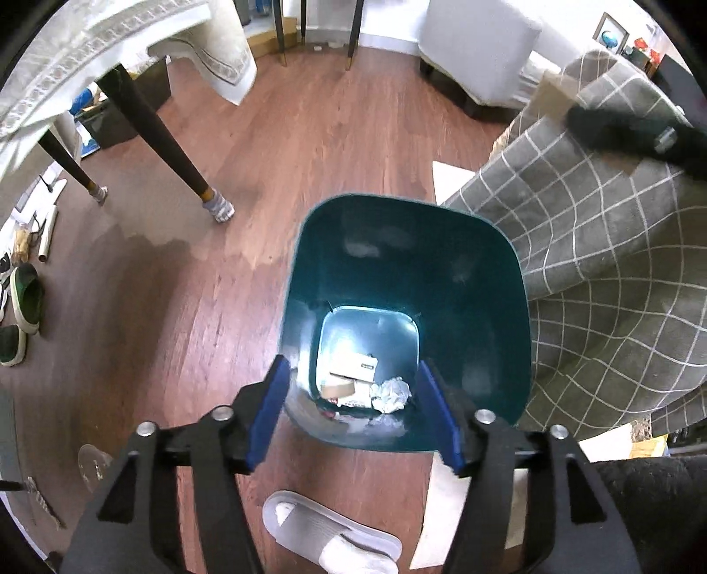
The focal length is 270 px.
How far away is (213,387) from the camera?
0.427m

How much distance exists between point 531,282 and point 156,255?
700mm

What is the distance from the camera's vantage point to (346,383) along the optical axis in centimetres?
44.2

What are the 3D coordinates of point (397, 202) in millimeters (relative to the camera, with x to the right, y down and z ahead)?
(45, -89, 254)

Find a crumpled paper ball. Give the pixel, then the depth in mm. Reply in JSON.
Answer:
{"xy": [391, 395], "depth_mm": 420}

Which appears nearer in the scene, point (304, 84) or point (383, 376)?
point (383, 376)

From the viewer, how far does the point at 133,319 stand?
0.448m

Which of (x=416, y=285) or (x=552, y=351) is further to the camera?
(x=416, y=285)

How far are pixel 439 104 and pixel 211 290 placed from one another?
1.019m

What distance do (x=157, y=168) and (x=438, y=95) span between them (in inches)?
42.80

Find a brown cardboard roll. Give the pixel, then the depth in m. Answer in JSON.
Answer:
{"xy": [338, 390], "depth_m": 0.434}

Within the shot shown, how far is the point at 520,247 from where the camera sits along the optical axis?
0.942ft

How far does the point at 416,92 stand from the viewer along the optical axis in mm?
855

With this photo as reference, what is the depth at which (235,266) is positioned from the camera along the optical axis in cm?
51.7

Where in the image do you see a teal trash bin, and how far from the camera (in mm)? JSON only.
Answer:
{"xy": [469, 283], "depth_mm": 330}

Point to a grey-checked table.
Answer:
(610, 247)

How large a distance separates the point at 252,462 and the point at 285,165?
2.277 feet

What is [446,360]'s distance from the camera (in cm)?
38.6

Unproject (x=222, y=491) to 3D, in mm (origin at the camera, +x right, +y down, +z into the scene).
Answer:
(-30, 46, 45)

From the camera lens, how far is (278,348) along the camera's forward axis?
0.189 meters

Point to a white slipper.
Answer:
(303,527)

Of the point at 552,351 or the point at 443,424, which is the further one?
the point at 552,351
